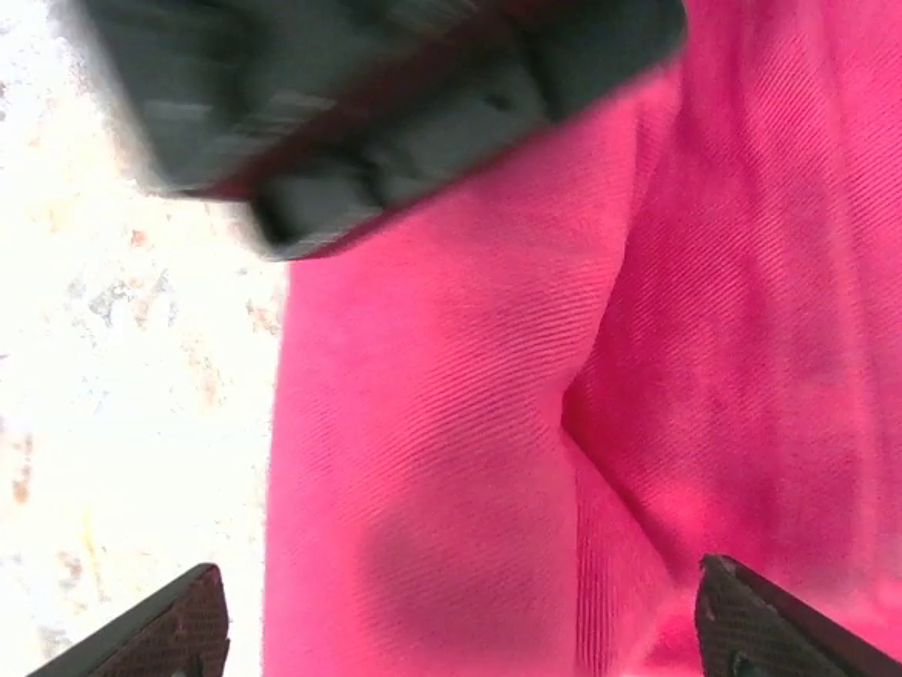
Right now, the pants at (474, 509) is 2.6cm from the gripper tips.
